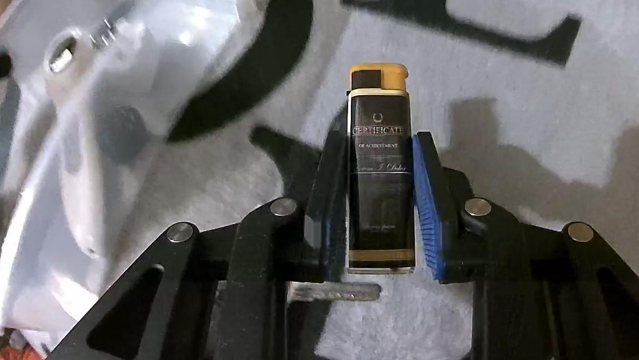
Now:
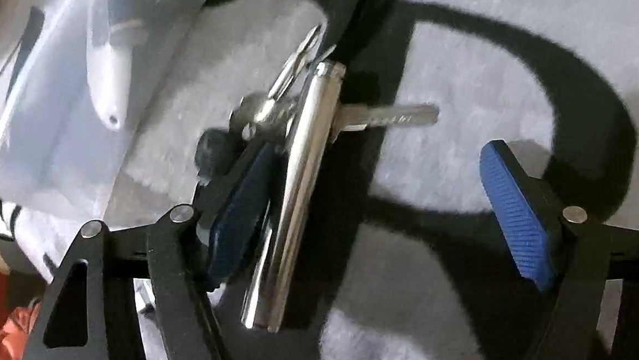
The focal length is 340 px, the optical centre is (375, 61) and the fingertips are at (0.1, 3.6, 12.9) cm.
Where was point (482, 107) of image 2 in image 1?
[423, 289]
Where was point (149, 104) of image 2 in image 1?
[121, 236]
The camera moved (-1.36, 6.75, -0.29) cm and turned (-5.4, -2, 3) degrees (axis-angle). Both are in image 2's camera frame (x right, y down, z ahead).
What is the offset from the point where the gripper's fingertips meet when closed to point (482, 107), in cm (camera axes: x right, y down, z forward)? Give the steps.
In image 1: (423, 289)
Lens distortion: too large to triangulate
Estimated depth ≈ 13.7 cm
Right of the camera ≈ 4.5 cm
Down from the camera ≈ 1.9 cm
Offset = (right, down, depth) - fingertips = (4.5, 1.9, 13.7) - (0.1, 3.6, 12.9) = (4.4, -1.7, 0.8) cm
Between the fingers? maybe
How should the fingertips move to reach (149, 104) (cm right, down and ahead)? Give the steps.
In image 1: (121, 236)
Lens distortion: too large to triangulate
Estimated depth ≈ 14.4 cm
Right of the camera ≈ -11.5 cm
Down from the camera ≈ 2.2 cm
Offset = (right, down, depth) - fingertips = (-11.5, 2.2, 14.4) - (0.1, 3.6, 12.9) = (-11.6, -1.4, 1.5) cm
Between the fingers? no
